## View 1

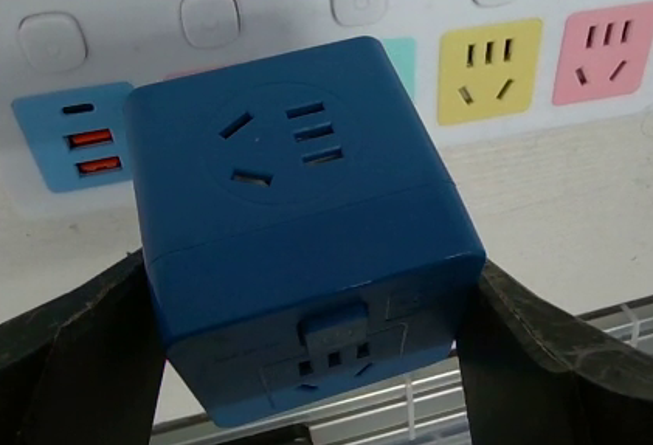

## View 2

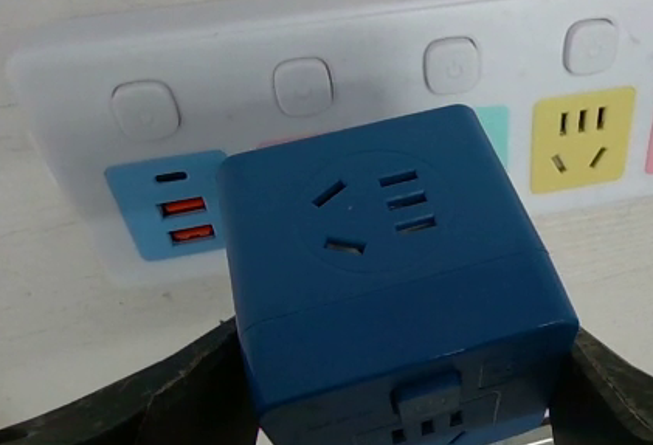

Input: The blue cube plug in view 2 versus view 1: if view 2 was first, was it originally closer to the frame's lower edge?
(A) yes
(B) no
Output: A
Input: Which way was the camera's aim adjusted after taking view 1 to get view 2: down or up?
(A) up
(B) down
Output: A
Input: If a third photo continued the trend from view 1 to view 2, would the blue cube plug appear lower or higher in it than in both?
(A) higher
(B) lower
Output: B
